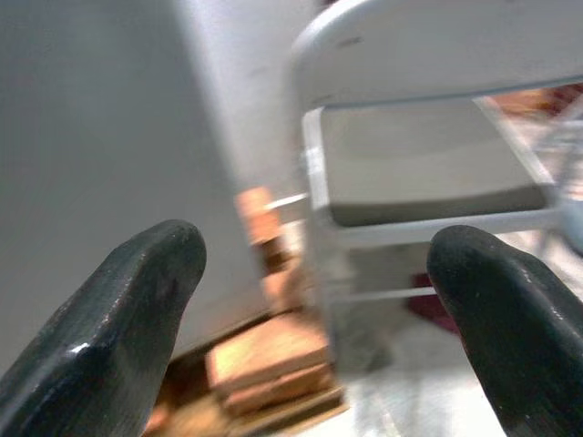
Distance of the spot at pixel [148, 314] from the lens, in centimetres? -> 6.9 cm.
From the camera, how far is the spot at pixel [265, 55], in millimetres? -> 828 mm.
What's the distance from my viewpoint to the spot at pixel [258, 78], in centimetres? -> 85.0 cm.
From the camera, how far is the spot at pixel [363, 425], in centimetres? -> 76.9 cm.
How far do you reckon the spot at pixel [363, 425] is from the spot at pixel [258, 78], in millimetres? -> 793 mm.
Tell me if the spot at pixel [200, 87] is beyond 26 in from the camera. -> Nope.
